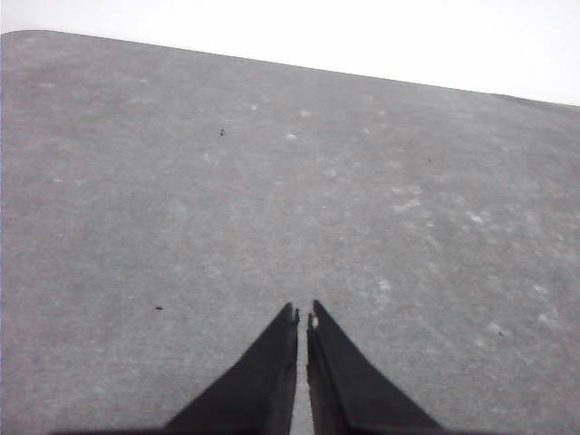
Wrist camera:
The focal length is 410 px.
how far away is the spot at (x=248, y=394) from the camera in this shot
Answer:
7.8 cm.
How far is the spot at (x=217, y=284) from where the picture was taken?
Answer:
27.5 cm.
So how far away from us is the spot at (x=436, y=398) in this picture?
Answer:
23.1 cm.
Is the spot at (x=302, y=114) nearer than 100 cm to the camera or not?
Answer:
Yep.
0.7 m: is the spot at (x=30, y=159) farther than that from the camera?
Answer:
Nope.
